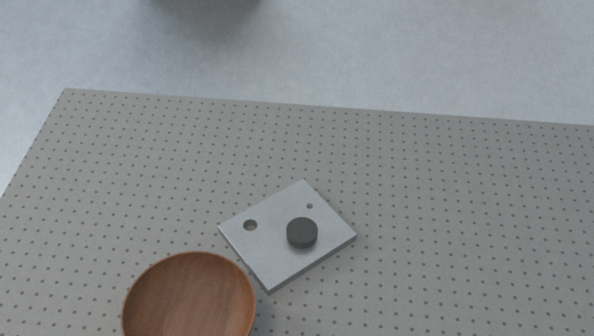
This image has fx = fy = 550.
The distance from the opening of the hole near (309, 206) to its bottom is 0.6 centimeters.
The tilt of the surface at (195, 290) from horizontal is 32 degrees.
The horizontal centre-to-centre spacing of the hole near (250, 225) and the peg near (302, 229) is 6.7 centimeters.
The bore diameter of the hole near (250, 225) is 1.8 centimeters.
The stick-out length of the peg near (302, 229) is 1.3 centimeters.
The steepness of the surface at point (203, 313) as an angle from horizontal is 0 degrees.
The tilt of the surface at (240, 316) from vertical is 50 degrees.
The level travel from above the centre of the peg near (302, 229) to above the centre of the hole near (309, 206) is 4.8 centimeters.
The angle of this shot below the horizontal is 48 degrees.
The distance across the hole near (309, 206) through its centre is 0.9 centimeters.
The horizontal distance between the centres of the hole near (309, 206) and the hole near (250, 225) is 8.1 centimeters.
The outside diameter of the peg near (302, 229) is 3.9 centimeters.
